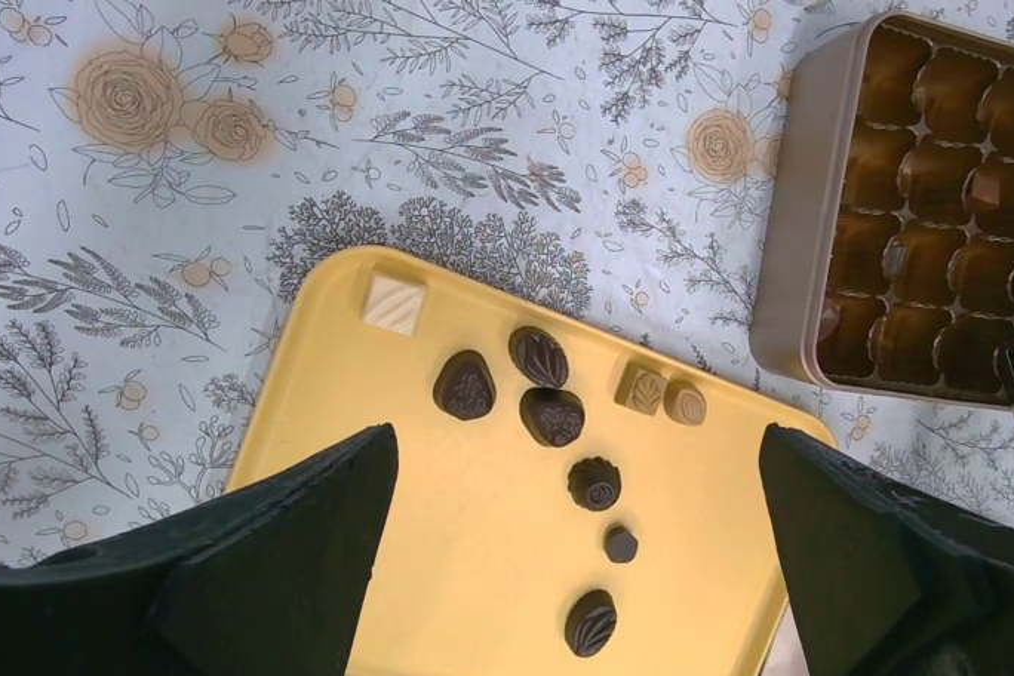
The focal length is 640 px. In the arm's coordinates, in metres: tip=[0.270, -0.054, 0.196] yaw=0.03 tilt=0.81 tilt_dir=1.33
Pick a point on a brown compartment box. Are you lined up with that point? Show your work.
Brown compartment box: at (1005, 129)
Spot straight below the gripper: (490, 364)
Error right in the image ≈ 0.275 m
Error up in the image ≈ 0.126 m
Image right, in the arm's axes = (cos(yaw), sin(yaw)) = (cos(0.03), sin(0.03)) = (1.000, 0.030)
Image up, in the arm's axes = (-sin(yaw), cos(yaw)) = (-0.030, 1.000)
Move = error right × image right + error up × image up = 0.275 × (1.000, 0.030) + 0.126 × (-0.030, 1.000) = (0.271, 0.134) m
Goal = tip + move = (0.270, -0.054) + (0.271, 0.134) = (0.541, 0.080) m
Length of the move = √(0.271² + 0.134²) = 0.302 m
Lined up (within 0.02 m)? 0.302 ≥ 0.02, so no
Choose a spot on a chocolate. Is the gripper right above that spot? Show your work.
Chocolate: at (464, 392)
Spot straight below the gripper: (490, 364)
Error right in the image ≈ -0.014 m
Error up in the image ≈ -0.012 m
Image right, in the arm's axes = (cos(yaw), sin(yaw)) = (cos(0.03), sin(0.03)) = (1.000, 0.030)
Image up, in the arm's axes = (-sin(yaw), cos(yaw)) = (-0.030, 1.000)
Move = error right × image right + error up × image up = -0.014 × (1.000, 0.030) + (-0.012) × (-0.030, 1.000) = (-0.014, -0.012) m
Goal = tip + move = (0.270, -0.054) + (-0.014, -0.012) = (0.256, -0.066) m
Length of the move = √((-0.014)² + (-0.012)²) = 0.018 m
Lined up (within 0.02 m)? 0.018 < 0.02, so yes
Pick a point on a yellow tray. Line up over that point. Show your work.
Yellow tray: at (489, 559)
Spot straight below the gripper: (490, 364)
Error right in the image ≈ -0.001 m
Error up in the image ≈ -0.104 m
Image right, in the arm's axes = (cos(yaw), sin(yaw)) = (cos(0.03), sin(0.03)) = (1.000, 0.030)
Image up, in the arm's axes = (-sin(yaw), cos(yaw)) = (-0.030, 1.000)
Move = error right × image right + error up × image up = -0.001 × (1.000, 0.030) + (-0.104) × (-0.030, 1.000) = (0.002, -0.104) m
Goal = tip + move = (0.270, -0.054) + (0.002, -0.104) = (0.272, -0.158) m
Length of the move = √(0.002² + (-0.104)²) = 0.104 m
Lined up already (within 0.02 m)? 0.104 ≥ 0.02, so no
